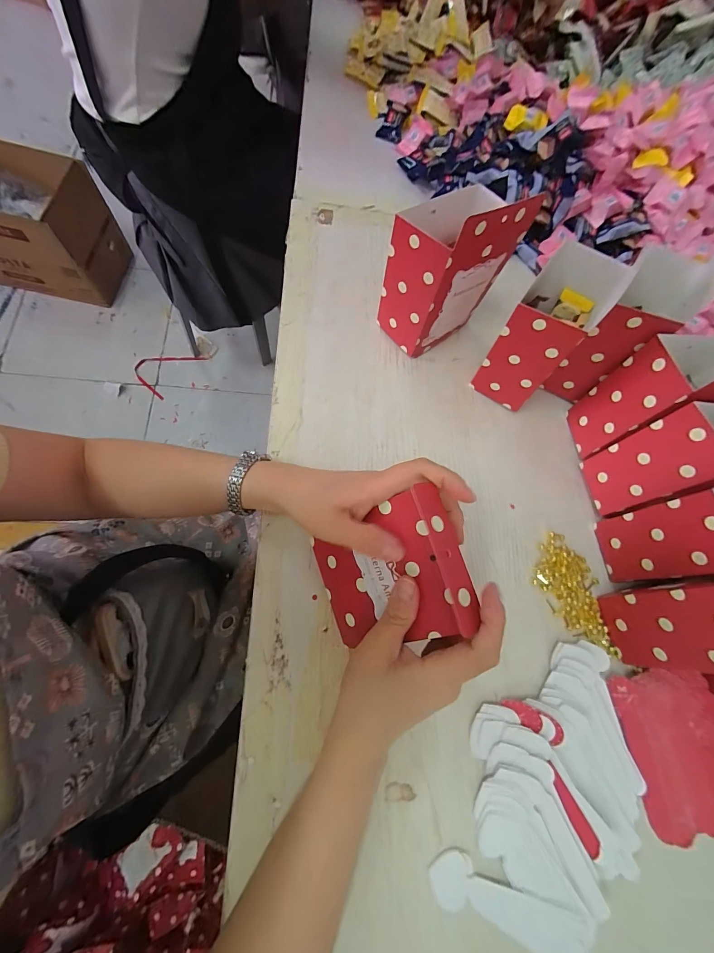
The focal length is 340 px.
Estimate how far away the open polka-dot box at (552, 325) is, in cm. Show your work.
Opposite edges: (604, 255), (490, 399)
Physical size ≈ 19.0 cm
Size in pixels = √((604 - 490)² + (399 - 255)²) = 184 px
Depth = focal length · physical size / size in pixels = 340 · 19.0 / 184 = 35.1 cm
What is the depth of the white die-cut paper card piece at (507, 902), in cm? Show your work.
Opposite edges: (429, 868), (589, 952)
Physical size ≈ 14.2 cm
Size in pixels = √((589 - 429)² + (952 - 868)²) = 181 px
Depth = focal length · physical size / size in pixels = 340 · 14.2 / 181 = 26.7 cm
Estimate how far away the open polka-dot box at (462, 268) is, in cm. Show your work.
Opposite edges: (485, 187), (387, 336)
Physical size ≈ 18.1 cm
Size in pixels = √((485 - 387)² + (336 - 187)²) = 178 px
Depth = focal length · physical size / size in pixels = 340 · 18.1 / 178 = 34.6 cm
